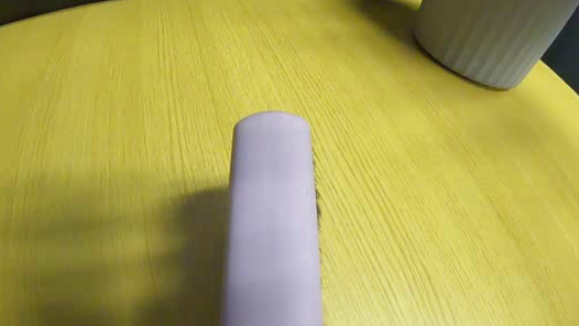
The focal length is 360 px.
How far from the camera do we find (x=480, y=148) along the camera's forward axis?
1.040 feet

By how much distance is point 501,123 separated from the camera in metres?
0.352

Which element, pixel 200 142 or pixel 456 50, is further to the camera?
pixel 456 50

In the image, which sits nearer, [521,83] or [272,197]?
[272,197]

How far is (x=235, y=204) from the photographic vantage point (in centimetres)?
13.3

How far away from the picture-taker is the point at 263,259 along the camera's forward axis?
11.9 cm

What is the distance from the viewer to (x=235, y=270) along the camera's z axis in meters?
0.117

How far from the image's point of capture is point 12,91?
0.277 m

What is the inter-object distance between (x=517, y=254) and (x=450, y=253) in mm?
74

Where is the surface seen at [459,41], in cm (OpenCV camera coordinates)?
(20.4, -16.8, 36.5)

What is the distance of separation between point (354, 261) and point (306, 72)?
0.718 feet

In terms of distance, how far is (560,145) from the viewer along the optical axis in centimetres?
35.5

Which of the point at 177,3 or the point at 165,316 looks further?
the point at 177,3

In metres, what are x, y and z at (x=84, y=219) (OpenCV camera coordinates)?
(-0.140, 0.042, 0.208)

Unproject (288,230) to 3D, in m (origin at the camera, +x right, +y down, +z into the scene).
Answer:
(0.000, 0.028, 0.126)

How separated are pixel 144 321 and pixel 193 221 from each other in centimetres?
8.0

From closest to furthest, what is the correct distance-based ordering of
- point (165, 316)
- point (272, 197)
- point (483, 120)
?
point (272, 197)
point (165, 316)
point (483, 120)

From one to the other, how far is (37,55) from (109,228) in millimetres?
283

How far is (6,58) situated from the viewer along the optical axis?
311 millimetres

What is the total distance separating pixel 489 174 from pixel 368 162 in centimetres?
12.7

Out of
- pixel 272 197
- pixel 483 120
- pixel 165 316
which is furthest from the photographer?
pixel 483 120

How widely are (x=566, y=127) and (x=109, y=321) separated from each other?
1.882 ft

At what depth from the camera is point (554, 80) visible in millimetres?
475
